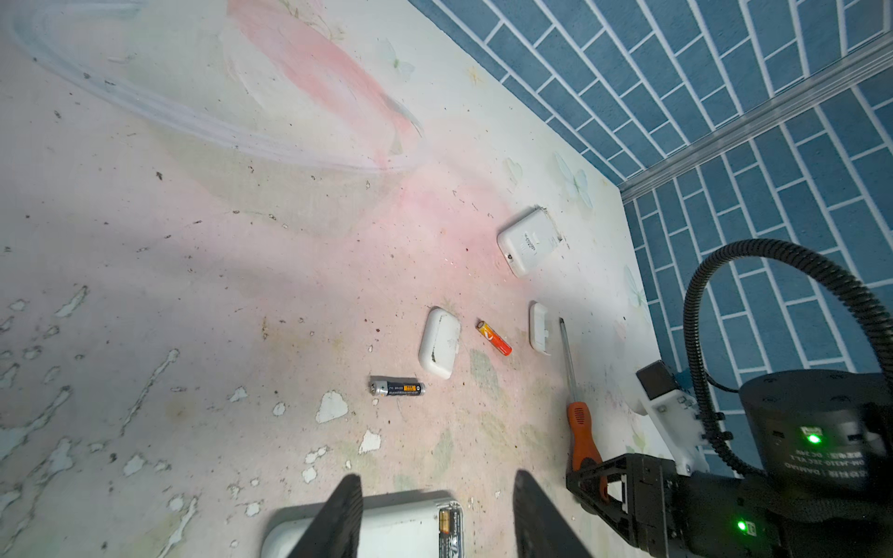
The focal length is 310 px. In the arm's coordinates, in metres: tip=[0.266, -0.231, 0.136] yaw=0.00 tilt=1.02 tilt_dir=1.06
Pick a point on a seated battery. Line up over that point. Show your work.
Seated battery: at (449, 524)
Where the gripper would land: (298, 462)
Error right in the picture ≈ 0.105 m
Error up in the picture ≈ -0.042 m
Picture right, in the arm's axes = (cos(yaw), sin(yaw)) = (cos(0.00), sin(0.00)) = (1.000, 0.000)
Picture up, in the arm's axes = (-sin(yaw), cos(yaw)) = (0.000, 1.000)
Move = error right * picture right + error up * picture up = 0.105 * (1.000, 0.000) + (-0.042) * (0.000, 1.000) = (0.105, -0.042) m
Target = tip + move = (0.266, -0.231) + (0.105, -0.042) = (0.371, -0.273) m
Length of the move = sqrt(0.105^2 + (-0.042)^2) = 0.113 m
Lined up already (within 0.02 m)? 0.113 >= 0.02, so no
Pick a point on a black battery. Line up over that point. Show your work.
Black battery: at (396, 387)
Where the gripper would land: (298, 462)
Error right in the picture ≈ 0.060 m
Error up in the picture ≈ 0.043 m
Picture right, in the arm's axes = (cos(yaw), sin(yaw)) = (cos(0.00), sin(0.00)) = (1.000, 0.000)
Picture up, in the arm's axes = (-sin(yaw), cos(yaw)) = (0.000, 1.000)
Move = error right * picture right + error up * picture up = 0.060 * (1.000, 0.000) + 0.043 * (0.000, 1.000) = (0.060, 0.043) m
Target = tip + move = (0.266, -0.231) + (0.060, 0.043) = (0.326, -0.188) m
Length of the move = sqrt(0.060^2 + 0.043^2) = 0.074 m
Lined up already (within 0.02 m)? 0.074 >= 0.02, so no
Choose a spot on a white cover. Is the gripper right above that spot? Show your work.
White cover: at (438, 343)
Where the gripper would land: (298, 462)
Error right in the picture ≈ 0.099 m
Error up in the picture ≈ 0.080 m
Picture right, in the arm's axes = (cos(yaw), sin(yaw)) = (cos(0.00), sin(0.00)) = (1.000, 0.000)
Picture up, in the arm's axes = (-sin(yaw), cos(yaw)) = (0.000, 1.000)
Move = error right * picture right + error up * picture up = 0.099 * (1.000, 0.000) + 0.080 * (0.000, 1.000) = (0.099, 0.080) m
Target = tip + move = (0.266, -0.231) + (0.099, 0.080) = (0.365, -0.151) m
Length of the move = sqrt(0.099^2 + 0.080^2) = 0.127 m
Lined up (within 0.02 m)? 0.127 >= 0.02, so no
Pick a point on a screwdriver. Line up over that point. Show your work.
Screwdriver: at (569, 362)
Where the gripper would land: (298, 462)
Error right in the picture ≈ 0.313 m
Error up in the picture ≈ 0.091 m
Picture right, in the arm's axes = (cos(yaw), sin(yaw)) = (cos(0.00), sin(0.00)) = (1.000, 0.000)
Picture up, in the arm's axes = (-sin(yaw), cos(yaw)) = (0.000, 1.000)
Move = error right * picture right + error up * picture up = 0.313 * (1.000, 0.000) + 0.091 * (0.000, 1.000) = (0.313, 0.091) m
Target = tip + move = (0.266, -0.231) + (0.313, 0.091) = (0.579, -0.140) m
Length of the move = sqrt(0.313^2 + 0.091^2) = 0.326 m
Lined up already (within 0.02 m)? 0.326 >= 0.02, so no
